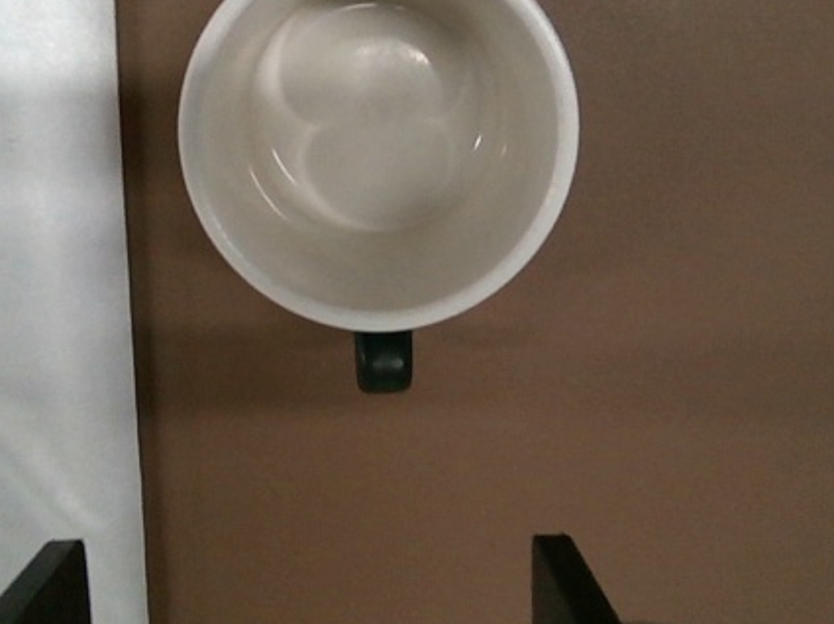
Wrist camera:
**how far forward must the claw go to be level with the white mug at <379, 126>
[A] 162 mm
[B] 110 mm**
[B]

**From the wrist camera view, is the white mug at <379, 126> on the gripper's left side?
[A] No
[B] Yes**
[A]

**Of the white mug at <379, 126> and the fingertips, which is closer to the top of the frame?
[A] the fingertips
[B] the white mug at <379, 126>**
[B]

